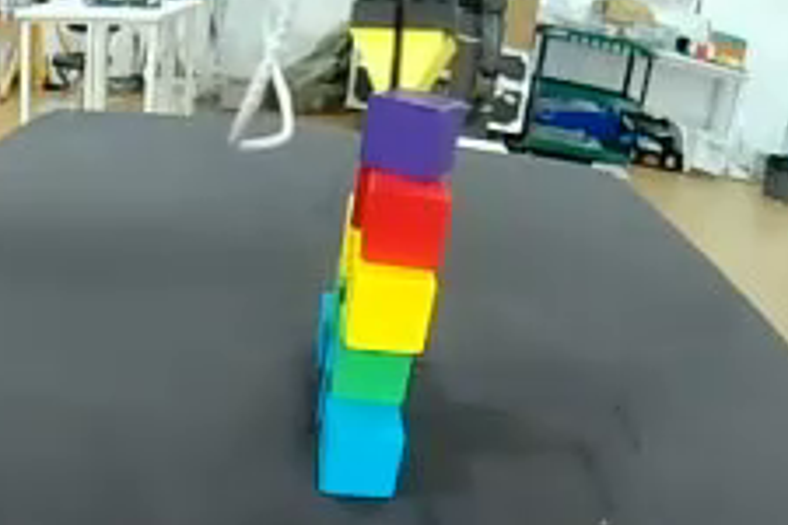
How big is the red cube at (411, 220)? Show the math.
Real size ≈ 3.4 cm
Endpoints: (357, 213), (447, 226)
Size in the image = √((447 - 357)² + (226 - 213)²) = 91 px
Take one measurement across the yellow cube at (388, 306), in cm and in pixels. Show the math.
Real size ≈ 3.3 cm
Endpoints: (380, 353), (395, 267)
Size in the image = √((395 - 380)² + (353 - 267)²) = 87 px
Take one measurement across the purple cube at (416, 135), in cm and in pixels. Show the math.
Real size ≈ 3.5 cm
Endpoints: (367, 124), (455, 144)
Size in the image = √((455 - 367)² + (144 - 124)²) = 90 px
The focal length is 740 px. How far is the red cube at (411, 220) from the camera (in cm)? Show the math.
Distance = focal length · real size / size in the image = 740 · 3.4 / 91 = 27.6 cm
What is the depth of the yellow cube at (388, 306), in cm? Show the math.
Distance = focal length · real size / size in the image = 740 · 3.3 / 87 = 28.1 cm
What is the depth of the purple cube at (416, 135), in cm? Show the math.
Distance = focal length · real size / size in the image = 740 · 3.5 / 90 = 28.8 cm
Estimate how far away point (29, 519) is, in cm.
25.5
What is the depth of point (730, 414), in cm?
38.5
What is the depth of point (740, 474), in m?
0.334
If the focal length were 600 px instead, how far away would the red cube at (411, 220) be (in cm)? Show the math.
Distance = focal length · real size / size in the image = 600 · 3.4 / 91 = 22.4 cm
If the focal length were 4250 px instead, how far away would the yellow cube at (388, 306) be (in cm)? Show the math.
Distance = focal length · real size / size in the image = 4250 · 3.3 / 87 = 161.2 cm
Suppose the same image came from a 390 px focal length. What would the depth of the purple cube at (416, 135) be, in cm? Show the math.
Distance = focal length · real size / size in the image = 390 · 3.5 / 90 = 15.2 cm
